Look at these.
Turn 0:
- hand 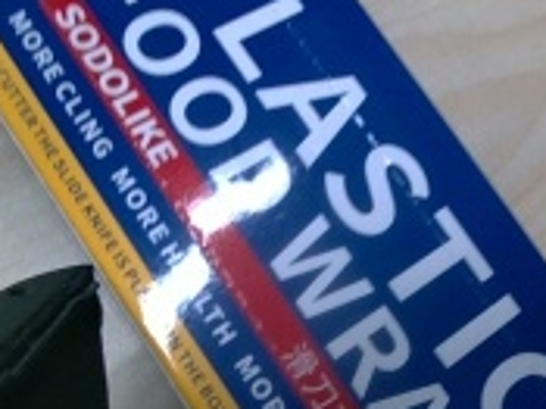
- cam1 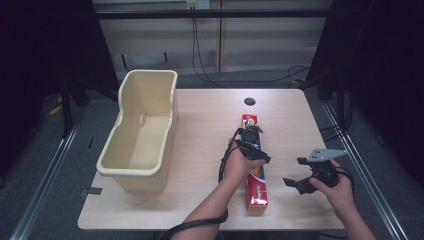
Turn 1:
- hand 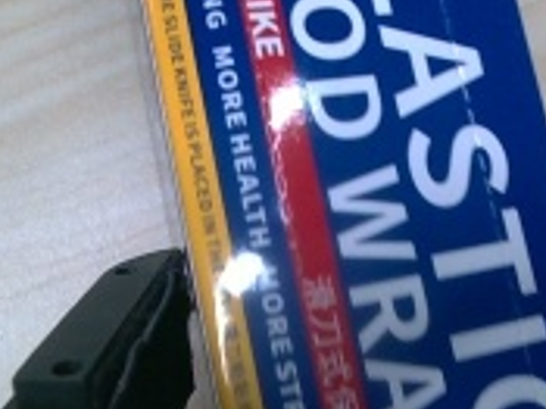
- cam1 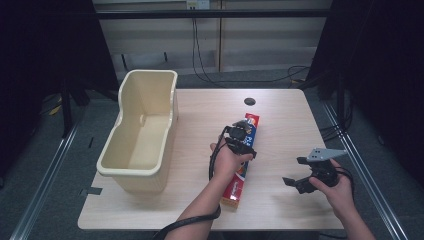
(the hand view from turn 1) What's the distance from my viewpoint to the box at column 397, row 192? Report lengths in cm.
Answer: 8.7 cm
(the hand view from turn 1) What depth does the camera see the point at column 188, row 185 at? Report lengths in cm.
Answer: 8.6 cm
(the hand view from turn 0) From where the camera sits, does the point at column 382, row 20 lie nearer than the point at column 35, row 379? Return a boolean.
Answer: False
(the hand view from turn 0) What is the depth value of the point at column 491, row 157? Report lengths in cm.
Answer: 15.5 cm
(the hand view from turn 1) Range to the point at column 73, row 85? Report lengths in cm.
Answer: 13.8 cm
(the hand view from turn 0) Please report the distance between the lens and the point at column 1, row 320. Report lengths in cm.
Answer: 7.7 cm
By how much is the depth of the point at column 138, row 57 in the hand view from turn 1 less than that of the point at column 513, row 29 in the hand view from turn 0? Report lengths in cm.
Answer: 2.5 cm
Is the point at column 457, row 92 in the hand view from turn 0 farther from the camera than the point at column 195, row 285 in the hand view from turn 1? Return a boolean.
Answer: True
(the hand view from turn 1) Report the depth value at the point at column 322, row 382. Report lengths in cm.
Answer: 8.0 cm
